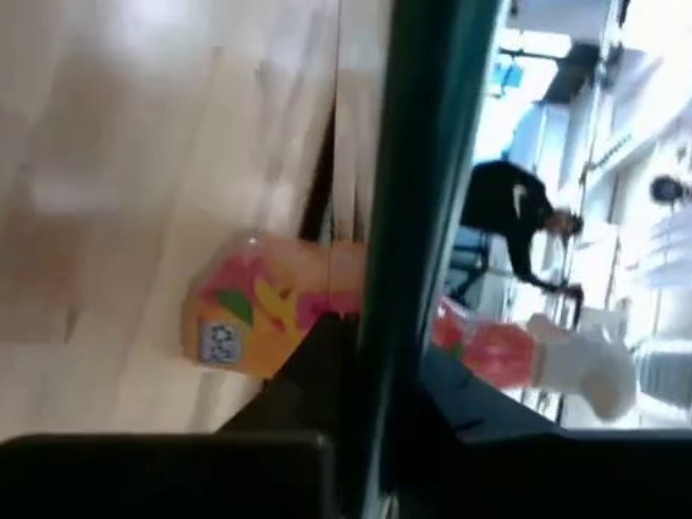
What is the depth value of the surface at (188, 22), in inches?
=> It's 8.6 in away.
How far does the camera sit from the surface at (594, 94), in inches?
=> It's roughly 160.6 in from the lens.
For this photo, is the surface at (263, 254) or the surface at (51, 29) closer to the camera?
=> Going with the surface at (51, 29).
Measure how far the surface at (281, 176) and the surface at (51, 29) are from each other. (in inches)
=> 9.8 in
